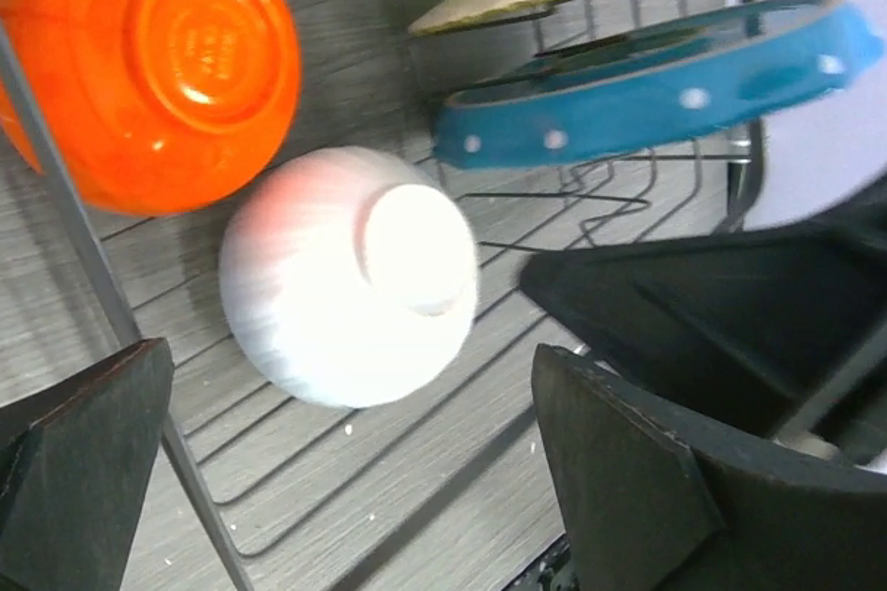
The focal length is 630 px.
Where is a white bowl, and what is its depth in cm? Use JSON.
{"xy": [349, 247], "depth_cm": 23.3}
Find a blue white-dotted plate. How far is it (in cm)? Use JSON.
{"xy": [641, 88], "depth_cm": 22.7}
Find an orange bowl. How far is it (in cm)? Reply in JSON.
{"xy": [142, 8], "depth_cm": 18.1}
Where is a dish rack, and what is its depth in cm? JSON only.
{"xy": [608, 190], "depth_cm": 50.2}
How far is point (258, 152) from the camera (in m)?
0.232
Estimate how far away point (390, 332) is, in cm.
24.0
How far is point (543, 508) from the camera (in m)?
0.495
